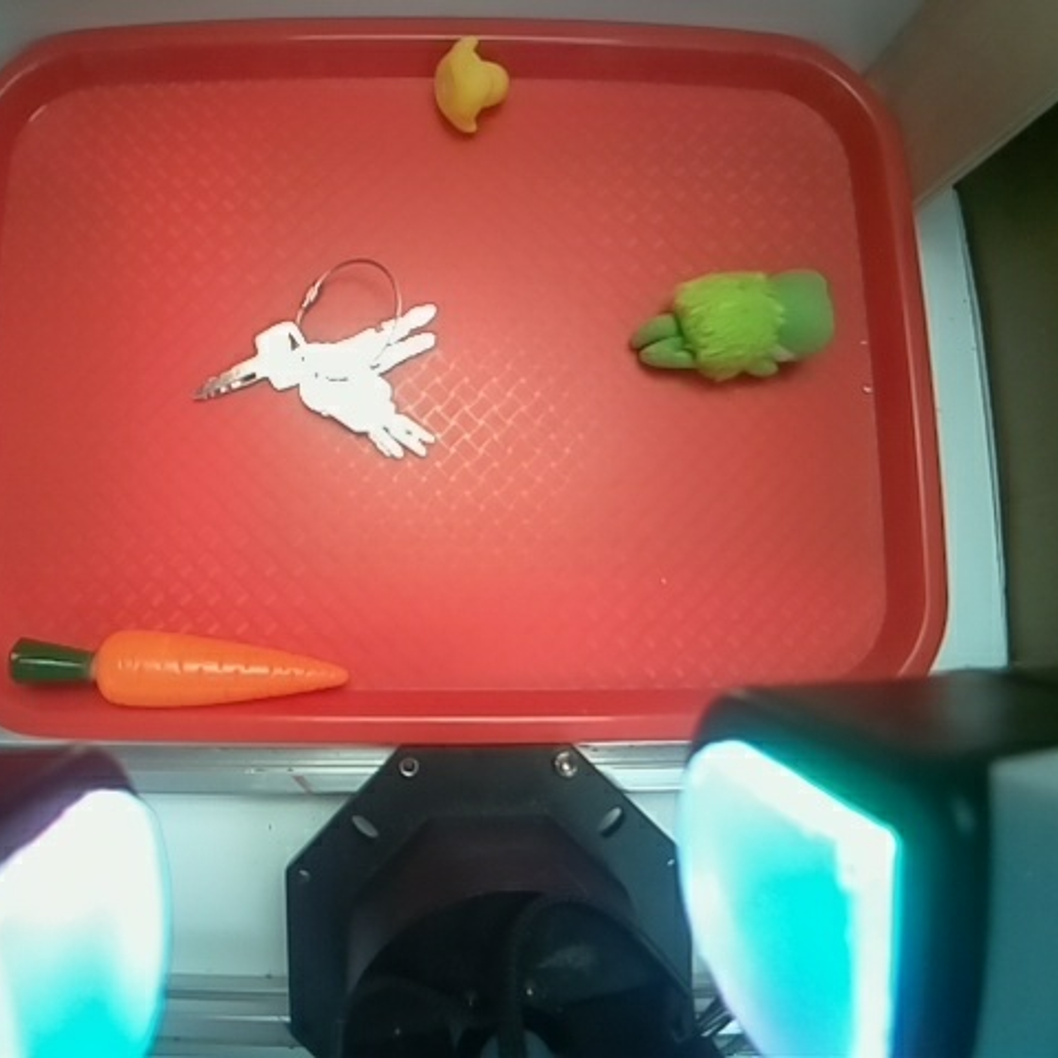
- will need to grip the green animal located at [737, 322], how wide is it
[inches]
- About 1.6 in, judging by the image.
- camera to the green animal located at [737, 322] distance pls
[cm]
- I'd say 27.6 cm.
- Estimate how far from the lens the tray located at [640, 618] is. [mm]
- It's about 297 mm away.
